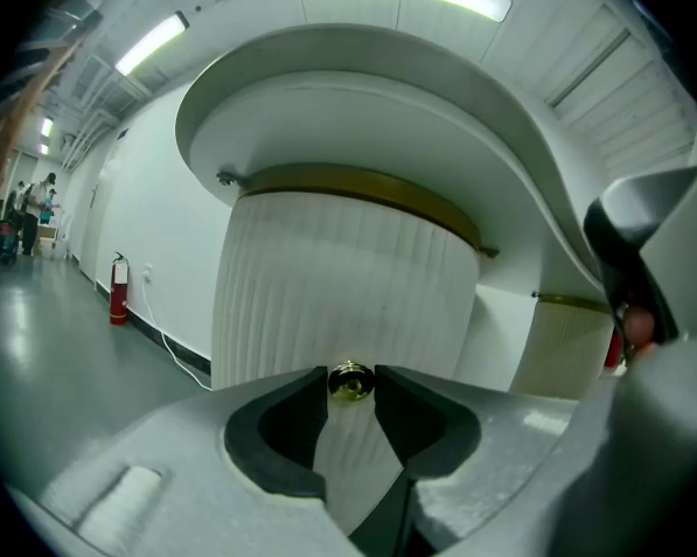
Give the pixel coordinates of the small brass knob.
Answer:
(352, 385)

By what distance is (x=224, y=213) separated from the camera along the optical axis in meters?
0.656

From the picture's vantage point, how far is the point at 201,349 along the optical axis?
648mm

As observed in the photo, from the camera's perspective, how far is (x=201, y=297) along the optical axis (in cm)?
65.7

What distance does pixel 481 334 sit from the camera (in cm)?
55.4

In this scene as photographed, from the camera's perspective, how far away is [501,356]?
554 millimetres

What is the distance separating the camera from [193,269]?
2.154 feet

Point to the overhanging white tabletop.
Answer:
(369,113)

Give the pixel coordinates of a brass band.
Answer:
[357, 185]
